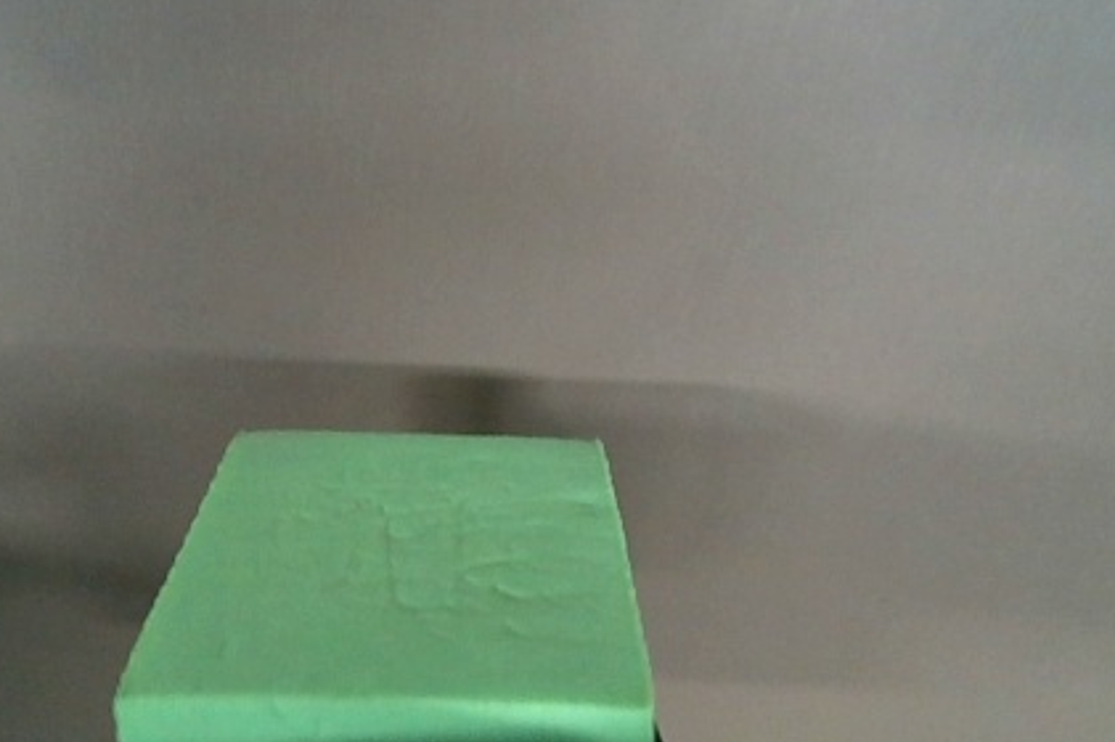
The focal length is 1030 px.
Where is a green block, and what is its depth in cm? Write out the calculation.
Pixel: (382, 703)
Endpoints: (117, 700), (650, 700)
Size in pixels = 650 - 117 = 533 px
Real size ~ 5.6 cm
Depth = focal length * real size / size in pixels = 1030 * 5.6 / 533 = 10.8 cm
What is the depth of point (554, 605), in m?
0.119
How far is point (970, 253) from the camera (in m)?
0.171
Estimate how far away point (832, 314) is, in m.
0.178
